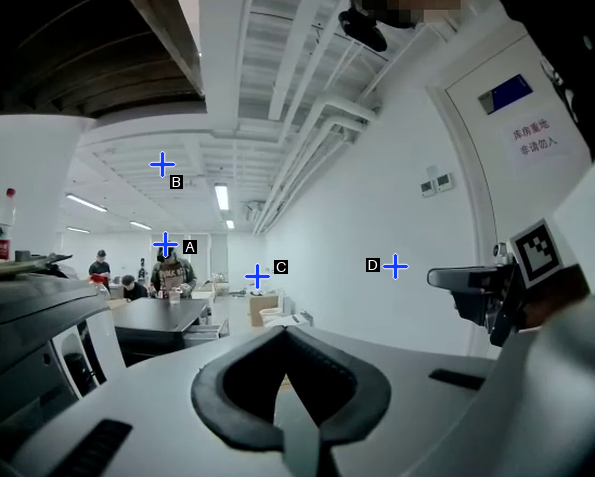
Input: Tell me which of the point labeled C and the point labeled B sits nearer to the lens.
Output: The point labeled B.
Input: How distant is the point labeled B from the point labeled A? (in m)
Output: 1.46 m.
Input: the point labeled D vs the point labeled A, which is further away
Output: The point labeled A.
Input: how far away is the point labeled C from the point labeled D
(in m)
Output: 4.18 m.
